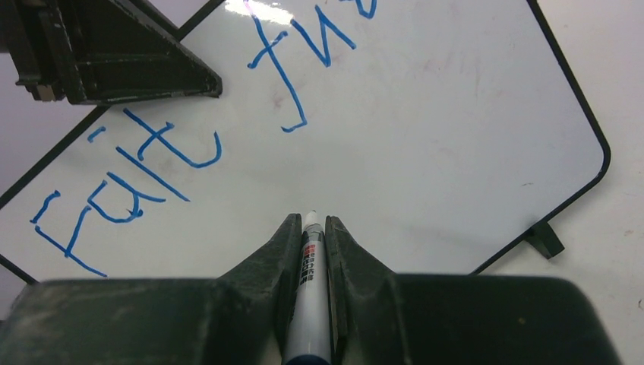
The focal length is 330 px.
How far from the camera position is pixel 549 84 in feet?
0.82

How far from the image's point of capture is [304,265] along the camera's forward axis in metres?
0.10

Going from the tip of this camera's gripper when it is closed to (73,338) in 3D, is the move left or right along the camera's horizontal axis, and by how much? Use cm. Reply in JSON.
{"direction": "left", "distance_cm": 1.9}

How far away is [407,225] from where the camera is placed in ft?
0.92

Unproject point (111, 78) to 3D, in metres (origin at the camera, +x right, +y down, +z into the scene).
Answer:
(-0.125, -0.062, 0.196)

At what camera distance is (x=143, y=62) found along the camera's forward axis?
199mm

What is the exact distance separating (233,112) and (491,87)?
193 mm

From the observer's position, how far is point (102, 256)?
254 millimetres

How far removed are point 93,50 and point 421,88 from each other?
0.697ft

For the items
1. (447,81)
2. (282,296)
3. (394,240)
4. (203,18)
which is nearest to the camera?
(282,296)

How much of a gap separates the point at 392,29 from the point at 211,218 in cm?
19.2

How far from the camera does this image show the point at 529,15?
22.9cm

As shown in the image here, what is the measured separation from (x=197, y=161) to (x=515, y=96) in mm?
246

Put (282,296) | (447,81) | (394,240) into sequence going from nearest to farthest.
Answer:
1. (282,296)
2. (447,81)
3. (394,240)

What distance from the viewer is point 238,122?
9.36 inches

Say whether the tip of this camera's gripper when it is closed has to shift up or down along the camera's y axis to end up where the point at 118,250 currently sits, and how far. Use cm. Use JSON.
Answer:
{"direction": "down", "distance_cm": 3.5}

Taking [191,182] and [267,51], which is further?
[191,182]

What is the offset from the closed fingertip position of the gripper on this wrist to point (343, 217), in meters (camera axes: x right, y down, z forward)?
(0.023, 0.010, 0.119)

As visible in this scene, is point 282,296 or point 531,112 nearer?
point 282,296

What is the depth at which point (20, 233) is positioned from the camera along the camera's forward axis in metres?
0.24

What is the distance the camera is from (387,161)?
0.850 feet

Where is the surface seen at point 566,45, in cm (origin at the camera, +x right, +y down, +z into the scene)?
(28.8, -15.9, 37.9)

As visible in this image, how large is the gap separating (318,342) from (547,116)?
0.913 feet

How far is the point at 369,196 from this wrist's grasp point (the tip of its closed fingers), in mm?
125

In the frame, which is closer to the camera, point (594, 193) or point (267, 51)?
point (267, 51)

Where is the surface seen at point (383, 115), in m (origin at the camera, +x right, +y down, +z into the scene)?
(0.048, -0.049, 0.247)

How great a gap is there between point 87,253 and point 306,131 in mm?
193
